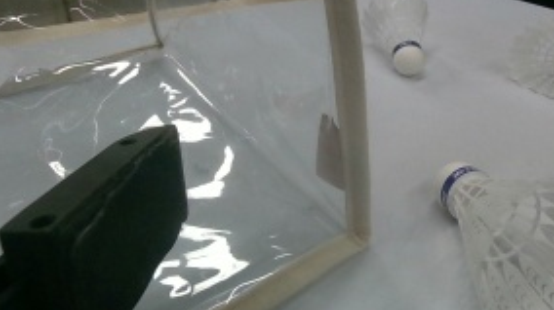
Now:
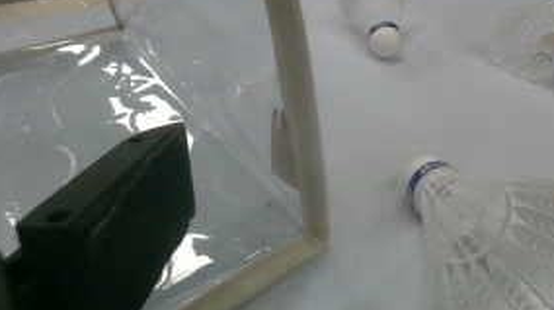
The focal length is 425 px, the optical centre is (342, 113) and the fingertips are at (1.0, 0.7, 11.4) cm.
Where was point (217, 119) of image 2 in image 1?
[259, 129]
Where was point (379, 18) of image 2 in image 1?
[402, 37]
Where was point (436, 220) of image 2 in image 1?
[472, 218]
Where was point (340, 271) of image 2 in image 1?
[381, 268]
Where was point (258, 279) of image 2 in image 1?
[308, 273]
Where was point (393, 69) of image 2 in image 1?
[416, 85]
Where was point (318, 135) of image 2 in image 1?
[366, 137]
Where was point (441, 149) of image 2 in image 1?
[469, 158]
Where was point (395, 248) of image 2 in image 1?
[431, 247]
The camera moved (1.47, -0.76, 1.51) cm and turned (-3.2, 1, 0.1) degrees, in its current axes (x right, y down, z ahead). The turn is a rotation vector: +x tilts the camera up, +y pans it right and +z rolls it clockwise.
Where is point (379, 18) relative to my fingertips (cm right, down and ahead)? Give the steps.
Match in image 1: (402, 37)
Lens distortion: small
With the camera's turn undone = (402, 37) rotated by (3.2, -1, -0.1) degrees = (395, 12)
Disparity in x = 395 − 379 = 16 px
Pixels from centre = 395 − 342 = 53 px
Depth = (focal length × move right − pixels from centre × move ahead) ÷ disparity = (425 × 1.47 − 53 × 1.51) ÷ 16 = (624.75 − 80.03) ÷ 16 = 544.72 ÷ 16 = 34.0 cm
Right of the camera = (x − centre x) × depth ÷ focal length = (379 − 342) × 34.0 ÷ 425 = 3.0 cm
Down from the camera = (y − centre y) × depth ÷ focal length = (18 − 113) × 34.0 ÷ 425 = -7.6 cm
Offset = (right, down, depth) − fingertips = (3.0, -7.6, 34.0) − (1.0, 0.7, 11.4) = (2.0, -8.3, 22.6) cm
Is that point where the fingertips would close? no
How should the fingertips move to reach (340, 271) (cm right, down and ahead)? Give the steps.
Match in image 1: (381, 268)
Lens distortion: small
With the camera's turn undone = (381, 268) rotated by (3.2, -1, -0.1) degrees = (373, 241)
Disparity in x = 373 − 340 = 33 px
Pixels from centre = 373 − 342 = 31 px
Depth = (focal length × move right − pixels from centre × move ahead) ÷ disparity = (425 × 1.47 − 31 × 1.51) ÷ 33 = (624.75 − 46.81) ÷ 33 = 577.94 ÷ 33 = 17.5 cm
Right of the camera = (x − centre x) × depth ÷ focal length = (340 − 342) × 17.5 ÷ 425 = -0.1 cm
Down from the camera = (y − centre y) × depth ÷ focal length = (271 − 113) × 17.5 ÷ 425 = 6.5 cm
Offset = (right, down, depth) − fingertips = (-0.1, 6.5, 17.5) − (1.0, 0.7, 11.4) = (-1.1, 5.8, 6.1) cm
Is that point where the fingertips would close? no
